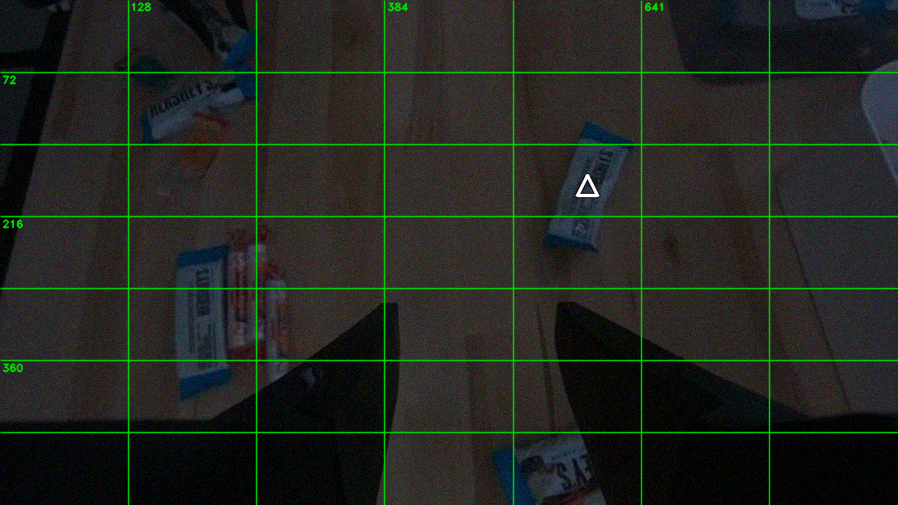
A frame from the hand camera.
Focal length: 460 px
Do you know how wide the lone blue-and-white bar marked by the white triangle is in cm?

about 2.8 cm

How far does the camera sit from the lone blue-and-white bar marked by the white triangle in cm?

about 27.4 cm

